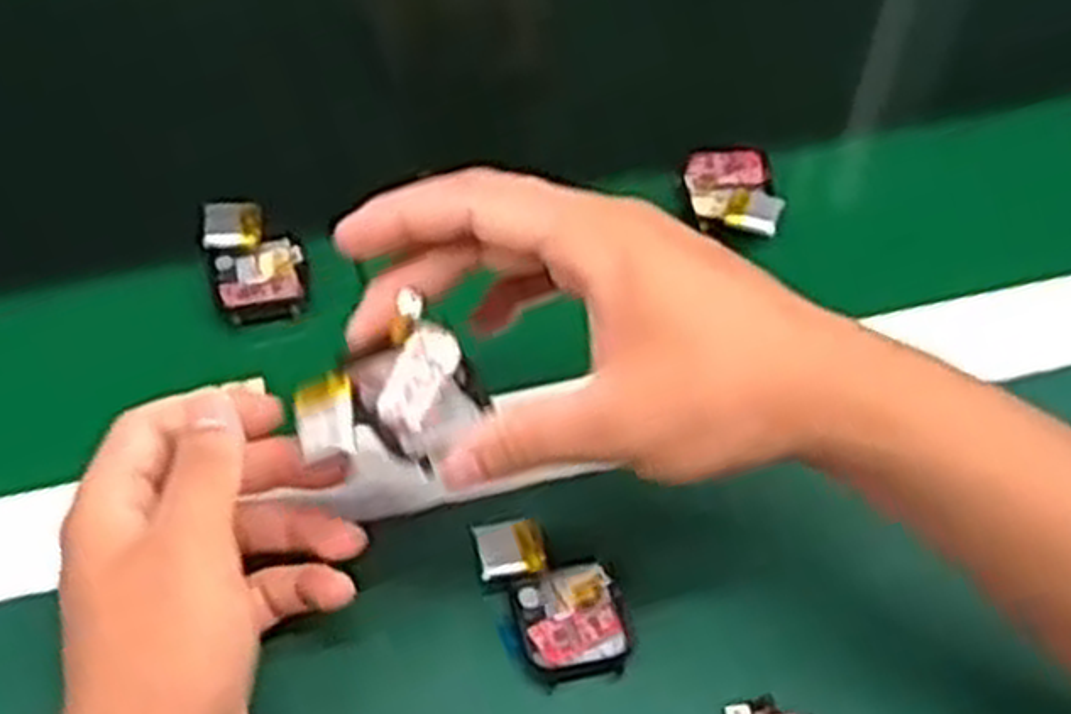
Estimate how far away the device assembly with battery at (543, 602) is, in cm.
45.0
